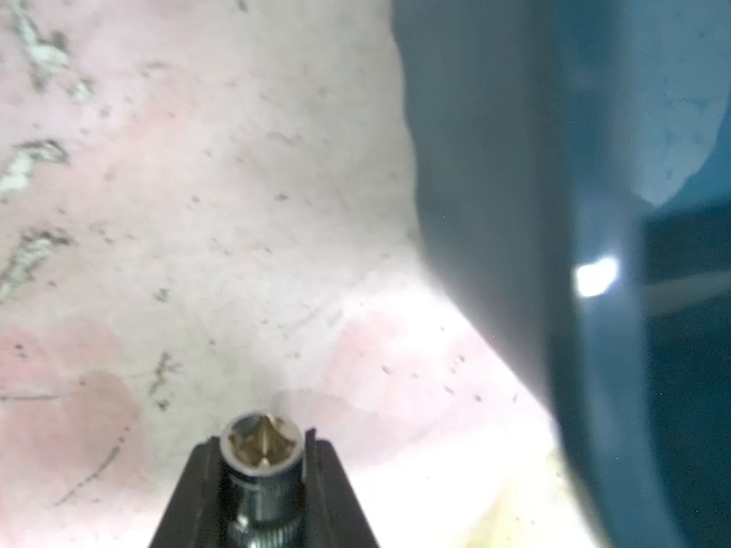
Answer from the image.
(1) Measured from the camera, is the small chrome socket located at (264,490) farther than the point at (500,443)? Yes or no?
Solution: no
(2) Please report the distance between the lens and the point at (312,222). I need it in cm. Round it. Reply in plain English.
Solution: From the viewpoint of this photo, the point at (312,222) is 10 centimeters away.
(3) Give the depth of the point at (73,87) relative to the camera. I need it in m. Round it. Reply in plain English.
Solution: From the lens, the point at (73,87) is about 0.08 meters away.
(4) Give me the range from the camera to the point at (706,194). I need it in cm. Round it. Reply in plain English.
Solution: From the lens, the point at (706,194) is about 12 centimeters away.
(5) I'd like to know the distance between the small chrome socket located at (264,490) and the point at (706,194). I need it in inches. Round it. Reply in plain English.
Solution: The distance of the small chrome socket located at (264,490) from the point at (706,194) is about 5 inches.
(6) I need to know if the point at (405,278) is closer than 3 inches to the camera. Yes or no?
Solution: no
